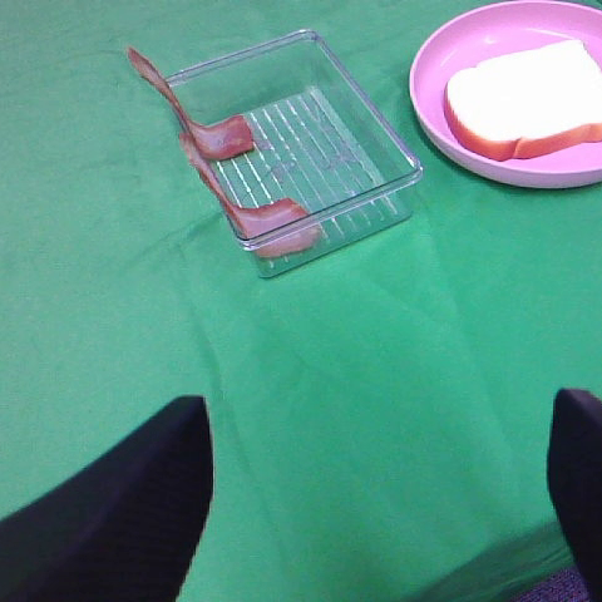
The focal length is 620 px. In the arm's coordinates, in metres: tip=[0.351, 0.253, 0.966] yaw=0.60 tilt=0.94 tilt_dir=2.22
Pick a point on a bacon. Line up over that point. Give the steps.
Bacon: at (227, 138)
Going straight down, the gripper lands at: (394, 588)
Gap right in the image: about -0.133 m
Gap up in the image: about 0.328 m
Image right, in the arm's axes = (cos(yaw), sin(yaw)) = (cos(0.60), sin(0.60)) = (0.825, 0.565)
Image up, in the arm's axes = (-sin(yaw), cos(yaw)) = (-0.565, 0.825)
Move = gap right * image right + gap up * image up = -0.133 * (0.825, 0.565) + 0.328 * (-0.565, 0.825) = (-0.295, 0.195) m
New position = tip + move = (0.351, 0.253) + (-0.295, 0.195) = (0.056, 0.448) m
Length of the move = sqrt((-0.295)^2 + 0.195^2) = 0.354 m
Already lined up (within 0.02 m)? 0.354 >= 0.02, so no
